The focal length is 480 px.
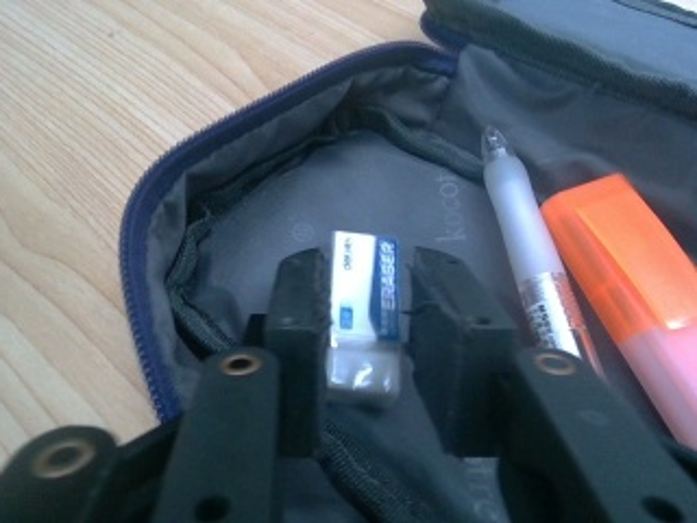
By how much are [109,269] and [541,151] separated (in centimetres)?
13.9

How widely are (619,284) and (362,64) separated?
9.2cm

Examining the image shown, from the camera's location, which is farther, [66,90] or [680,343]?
[66,90]

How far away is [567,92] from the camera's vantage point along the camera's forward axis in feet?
0.466

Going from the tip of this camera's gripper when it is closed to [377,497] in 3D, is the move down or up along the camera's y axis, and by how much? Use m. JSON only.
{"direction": "down", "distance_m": 0.043}

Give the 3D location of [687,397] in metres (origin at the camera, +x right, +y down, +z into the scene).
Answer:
(0.072, 0.029, 0.103)

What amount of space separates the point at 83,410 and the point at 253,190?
0.077m

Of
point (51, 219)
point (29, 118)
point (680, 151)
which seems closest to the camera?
point (680, 151)

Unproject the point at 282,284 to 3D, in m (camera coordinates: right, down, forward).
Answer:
(-0.012, 0.004, 0.086)

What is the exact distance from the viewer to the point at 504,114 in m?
0.151

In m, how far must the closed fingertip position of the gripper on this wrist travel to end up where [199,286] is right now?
0.044

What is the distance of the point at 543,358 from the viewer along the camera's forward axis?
0.231ft

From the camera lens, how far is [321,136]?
0.507 feet

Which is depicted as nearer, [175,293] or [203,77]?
[175,293]

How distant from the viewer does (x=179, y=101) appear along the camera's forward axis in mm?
184

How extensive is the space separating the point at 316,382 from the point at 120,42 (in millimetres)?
200

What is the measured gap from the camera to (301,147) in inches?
5.94

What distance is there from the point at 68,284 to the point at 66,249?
1.4cm

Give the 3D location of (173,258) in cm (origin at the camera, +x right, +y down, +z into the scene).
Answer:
(-4.3, -0.1, 11.4)

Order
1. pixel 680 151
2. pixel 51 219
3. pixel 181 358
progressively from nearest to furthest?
pixel 181 358 → pixel 680 151 → pixel 51 219

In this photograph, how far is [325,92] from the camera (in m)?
0.137

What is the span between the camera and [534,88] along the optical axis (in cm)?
14.6

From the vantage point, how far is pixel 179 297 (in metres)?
0.115

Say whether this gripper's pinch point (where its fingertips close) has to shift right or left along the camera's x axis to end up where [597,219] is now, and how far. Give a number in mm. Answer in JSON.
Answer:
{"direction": "right", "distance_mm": 58}

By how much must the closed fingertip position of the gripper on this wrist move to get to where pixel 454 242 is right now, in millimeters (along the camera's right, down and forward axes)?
(27, -12, 27)

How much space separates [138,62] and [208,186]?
0.361ft

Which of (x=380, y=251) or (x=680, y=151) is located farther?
(x=680, y=151)
